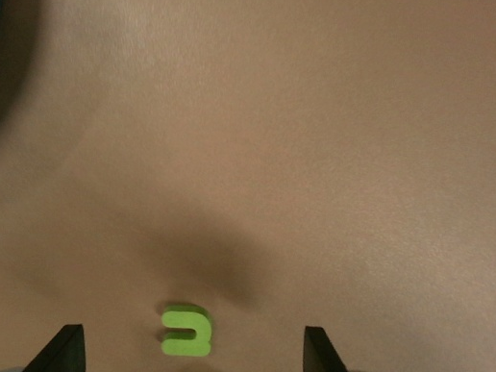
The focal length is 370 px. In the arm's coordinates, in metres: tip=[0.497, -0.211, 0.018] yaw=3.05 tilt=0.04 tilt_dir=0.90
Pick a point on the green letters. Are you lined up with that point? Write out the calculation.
Green letters: at (186, 331)
Where the gripper would land: (197, 329)
Gap right in the picture ≈ -0.006 m
Gap up in the picture ≈ -0.003 m
Picture right, in the arm's axes = (cos(yaw), sin(yaw)) = (cos(3.05), sin(3.05)) = (-0.996, 0.091)
Picture up, in the arm's axes = (-sin(yaw), cos(yaw)) = (-0.091, -0.996)
Move = gap right × picture right + gap up × picture up = -0.006 × (-0.996, 0.091) + (-0.003) × (-0.091, -0.996) = (0.006, 0.002) m
Goal = tip + move = (0.497, -0.211) + (0.006, 0.002) = (0.503, -0.209) m
Length of the move = √(0.006² + 0.002²) = 0.006 m
Lined up (within 0.02 m)? 0.006 < 0.02, so yes
